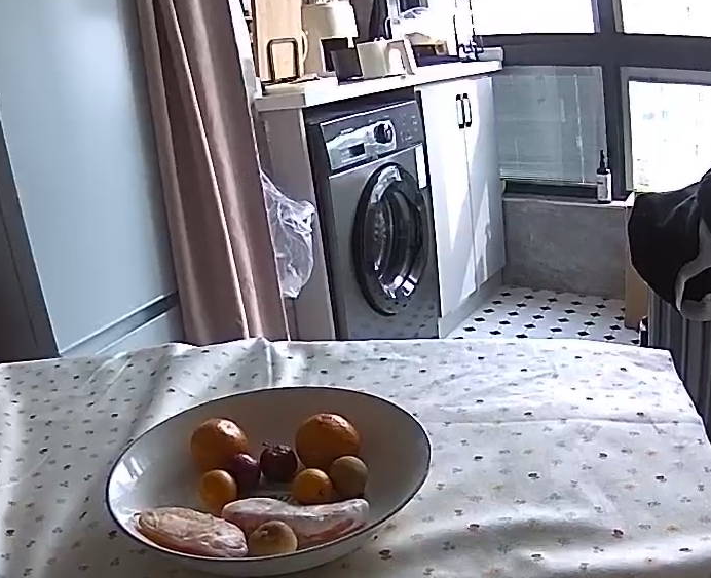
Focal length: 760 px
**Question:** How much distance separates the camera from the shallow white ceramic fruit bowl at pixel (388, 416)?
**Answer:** ~53cm

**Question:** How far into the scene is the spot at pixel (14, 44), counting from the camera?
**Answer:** ~115cm

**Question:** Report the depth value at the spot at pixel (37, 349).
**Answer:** ~127cm

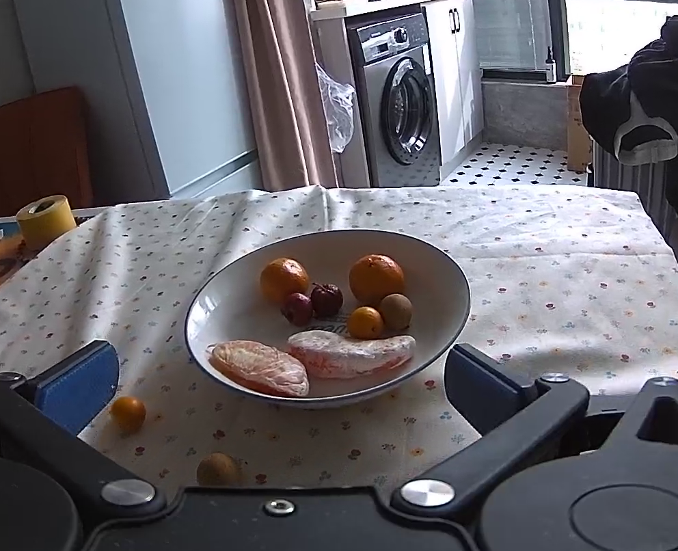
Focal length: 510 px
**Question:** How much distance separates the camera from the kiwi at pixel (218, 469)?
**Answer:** ~27cm

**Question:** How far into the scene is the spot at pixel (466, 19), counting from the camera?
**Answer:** ~244cm

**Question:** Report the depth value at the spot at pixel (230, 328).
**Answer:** ~40cm

